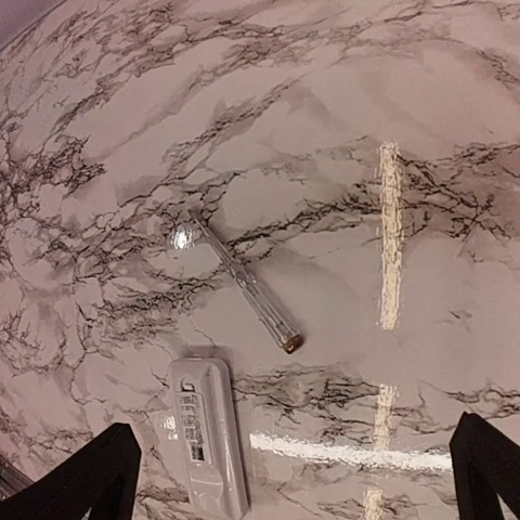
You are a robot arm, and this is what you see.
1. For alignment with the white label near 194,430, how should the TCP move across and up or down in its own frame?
6.9 cm left / 13.0 cm down
